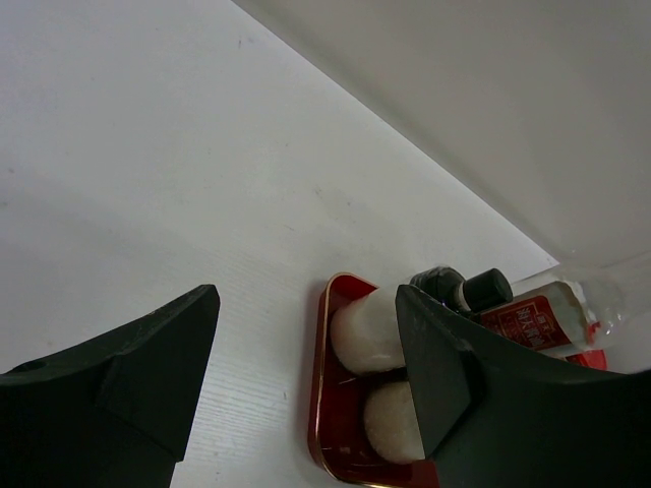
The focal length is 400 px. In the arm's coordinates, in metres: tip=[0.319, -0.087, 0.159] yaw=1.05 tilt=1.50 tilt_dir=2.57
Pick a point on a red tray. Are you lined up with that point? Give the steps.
Red tray: pixel (340, 447)
Spot straight below the gripper: (162, 381)
Gap right in the picture ≈ 0.143 m
Gap up in the picture ≈ -0.025 m
Picture right, in the arm's axes = (cos(yaw), sin(yaw)) = (cos(1.05), sin(1.05)) = (0.498, 0.867)
Picture up, in the arm's axes = (-sin(yaw), cos(yaw)) = (-0.867, 0.498)
Move = gap right × picture right + gap up × picture up = 0.143 × (0.498, 0.867) + (-0.025) × (-0.867, 0.498) = (0.093, 0.112) m
Target = tip + move = (0.319, -0.087) + (0.093, 0.112) = (0.412, 0.025) m
Length of the move = √(0.093² + 0.112²) = 0.146 m
Lined up (within 0.02 m)? 0.146 ≥ 0.02, so no
